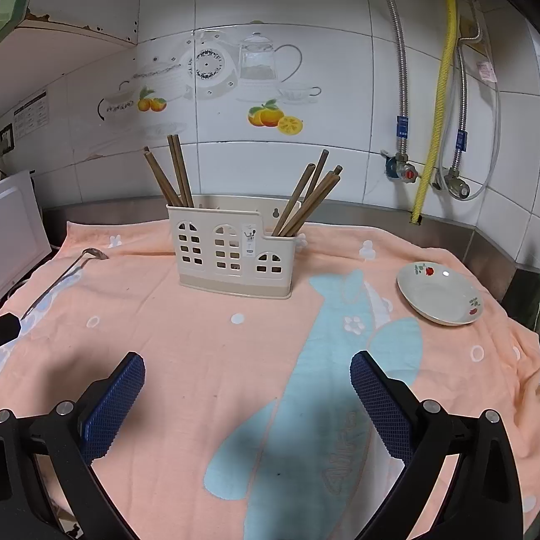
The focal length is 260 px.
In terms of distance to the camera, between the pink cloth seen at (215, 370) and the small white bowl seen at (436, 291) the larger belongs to the small white bowl.
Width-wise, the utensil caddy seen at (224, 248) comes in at 7.4 inches.
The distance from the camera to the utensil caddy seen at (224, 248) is 14.5 inches.
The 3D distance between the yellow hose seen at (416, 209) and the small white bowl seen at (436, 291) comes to 6.8 inches.
